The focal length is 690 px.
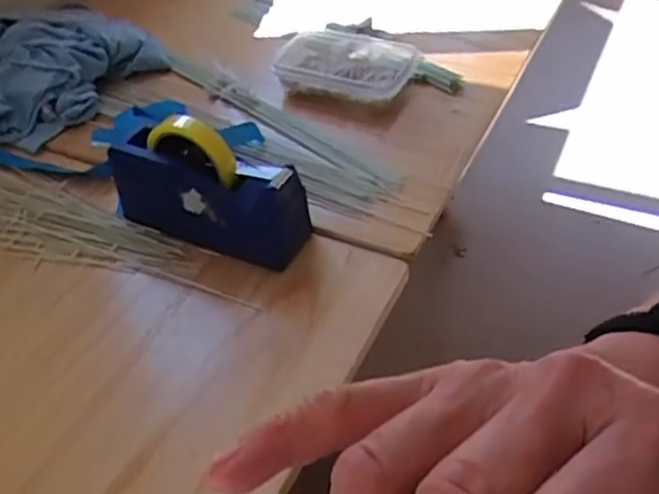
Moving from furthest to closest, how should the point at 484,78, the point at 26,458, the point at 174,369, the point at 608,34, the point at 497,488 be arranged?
the point at 608,34, the point at 484,78, the point at 174,369, the point at 26,458, the point at 497,488

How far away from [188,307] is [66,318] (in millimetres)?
121

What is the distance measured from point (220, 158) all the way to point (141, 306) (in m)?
0.17

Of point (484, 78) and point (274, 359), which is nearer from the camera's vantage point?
point (274, 359)

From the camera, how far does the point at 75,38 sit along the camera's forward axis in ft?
3.11

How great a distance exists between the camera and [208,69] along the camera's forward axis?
95.2 centimetres

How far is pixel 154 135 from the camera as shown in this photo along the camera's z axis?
0.68m

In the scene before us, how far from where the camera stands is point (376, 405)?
0.605ft

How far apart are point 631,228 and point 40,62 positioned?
3.848ft

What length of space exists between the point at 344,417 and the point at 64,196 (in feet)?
2.27

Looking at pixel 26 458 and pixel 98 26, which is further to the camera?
pixel 98 26

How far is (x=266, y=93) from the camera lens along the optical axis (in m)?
0.89

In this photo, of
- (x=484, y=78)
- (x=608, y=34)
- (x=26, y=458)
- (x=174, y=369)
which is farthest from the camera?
(x=608, y=34)

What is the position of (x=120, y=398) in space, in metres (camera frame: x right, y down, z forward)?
(-0.193, 0.140, 0.634)

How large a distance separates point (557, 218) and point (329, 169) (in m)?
0.80

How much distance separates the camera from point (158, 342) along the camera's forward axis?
26.06 inches

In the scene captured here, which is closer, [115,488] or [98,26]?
[115,488]

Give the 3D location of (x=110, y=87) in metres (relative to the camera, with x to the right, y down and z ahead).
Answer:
(-0.313, -0.228, 0.981)

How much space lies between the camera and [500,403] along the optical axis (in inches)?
6.71

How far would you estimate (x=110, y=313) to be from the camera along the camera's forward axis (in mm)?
674

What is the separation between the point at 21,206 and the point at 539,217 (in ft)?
3.39

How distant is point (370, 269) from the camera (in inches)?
27.84

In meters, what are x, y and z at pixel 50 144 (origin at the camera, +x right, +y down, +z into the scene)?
(-0.350, -0.128, 0.861)
